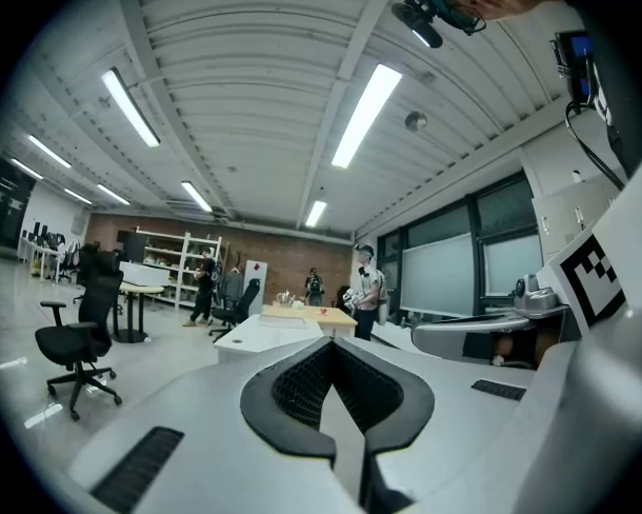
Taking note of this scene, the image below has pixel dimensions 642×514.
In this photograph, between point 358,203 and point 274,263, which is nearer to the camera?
point 358,203

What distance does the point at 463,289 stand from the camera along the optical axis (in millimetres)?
1786

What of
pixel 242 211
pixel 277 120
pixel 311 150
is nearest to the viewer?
pixel 277 120

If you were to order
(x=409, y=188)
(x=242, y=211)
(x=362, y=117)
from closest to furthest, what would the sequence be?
(x=362, y=117) → (x=409, y=188) → (x=242, y=211)

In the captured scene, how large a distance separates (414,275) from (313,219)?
2414 millimetres

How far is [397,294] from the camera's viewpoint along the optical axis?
3162mm

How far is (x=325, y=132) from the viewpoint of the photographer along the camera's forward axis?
1.466 metres

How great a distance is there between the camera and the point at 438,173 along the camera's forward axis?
6.207 ft

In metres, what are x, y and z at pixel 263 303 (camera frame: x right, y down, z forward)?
(-1.646, 1.335, 4.343)

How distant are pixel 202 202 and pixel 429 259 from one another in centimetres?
459.7

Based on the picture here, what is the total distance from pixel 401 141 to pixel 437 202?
1.272 metres

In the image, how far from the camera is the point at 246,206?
12.858 ft

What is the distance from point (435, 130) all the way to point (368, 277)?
1.958m

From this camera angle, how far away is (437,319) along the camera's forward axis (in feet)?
7.025

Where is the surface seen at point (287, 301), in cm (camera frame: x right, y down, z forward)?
(-45.6, 61.1, 211.8)

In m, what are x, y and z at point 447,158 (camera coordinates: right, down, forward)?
(1.682, -1.339, 1.576)

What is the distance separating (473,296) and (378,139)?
2.419 meters

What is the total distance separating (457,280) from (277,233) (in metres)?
4.398

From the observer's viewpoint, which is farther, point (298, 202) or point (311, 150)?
point (298, 202)

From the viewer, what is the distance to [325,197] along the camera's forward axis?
3.167 meters

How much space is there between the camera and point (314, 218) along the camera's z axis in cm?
342.6

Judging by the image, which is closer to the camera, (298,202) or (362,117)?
(362,117)

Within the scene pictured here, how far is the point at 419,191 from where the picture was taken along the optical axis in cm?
235.1
